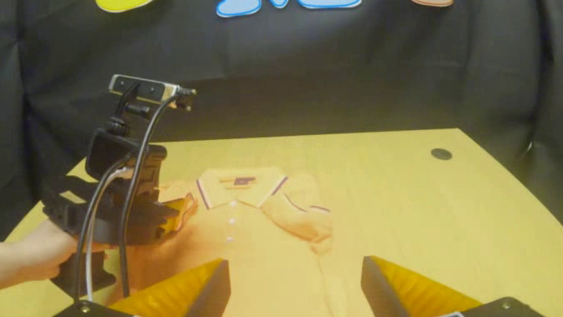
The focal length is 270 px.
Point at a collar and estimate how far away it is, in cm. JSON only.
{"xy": [260, 179], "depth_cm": 50.8}
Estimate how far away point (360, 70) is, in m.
0.626
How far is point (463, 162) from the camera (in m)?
0.519
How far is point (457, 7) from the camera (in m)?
0.520
